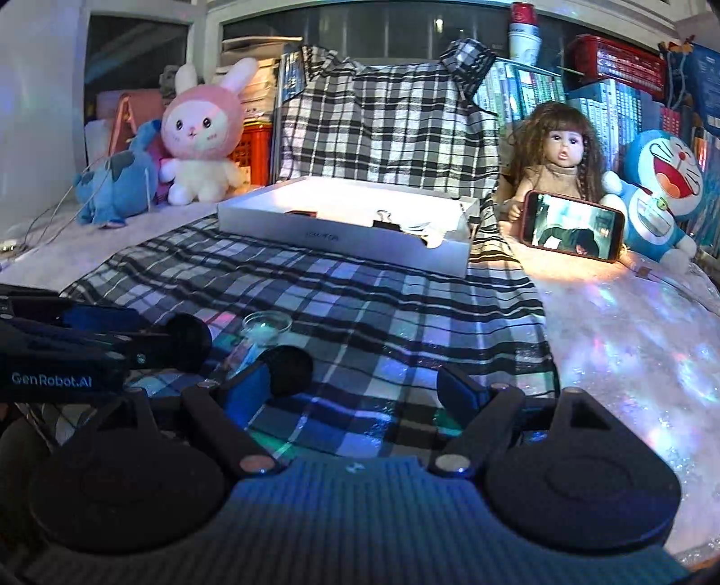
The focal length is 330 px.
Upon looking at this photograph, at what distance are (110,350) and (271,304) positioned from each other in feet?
0.444

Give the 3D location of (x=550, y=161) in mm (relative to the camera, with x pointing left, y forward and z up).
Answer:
(-300, 431, 194)

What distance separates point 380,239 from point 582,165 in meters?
0.377

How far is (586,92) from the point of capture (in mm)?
478

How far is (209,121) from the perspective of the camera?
0.499m

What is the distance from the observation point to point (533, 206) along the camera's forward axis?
406 millimetres

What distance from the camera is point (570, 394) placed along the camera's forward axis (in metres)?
0.078

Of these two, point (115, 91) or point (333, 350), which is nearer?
point (333, 350)

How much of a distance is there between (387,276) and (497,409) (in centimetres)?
22.8

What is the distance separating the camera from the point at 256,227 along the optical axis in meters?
0.371

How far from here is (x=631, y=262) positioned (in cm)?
36.0

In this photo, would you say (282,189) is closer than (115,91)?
Yes

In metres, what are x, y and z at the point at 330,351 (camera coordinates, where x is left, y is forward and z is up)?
(0.016, 0.202, -0.039)

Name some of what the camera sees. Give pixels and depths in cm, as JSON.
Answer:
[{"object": "white tray", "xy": [347, 225], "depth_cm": 32.9}]

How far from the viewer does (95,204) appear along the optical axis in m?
0.448

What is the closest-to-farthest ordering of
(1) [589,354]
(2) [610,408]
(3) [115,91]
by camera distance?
(2) [610,408], (1) [589,354], (3) [115,91]

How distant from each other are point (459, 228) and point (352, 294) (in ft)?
0.767

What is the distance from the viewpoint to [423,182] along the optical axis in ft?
1.714
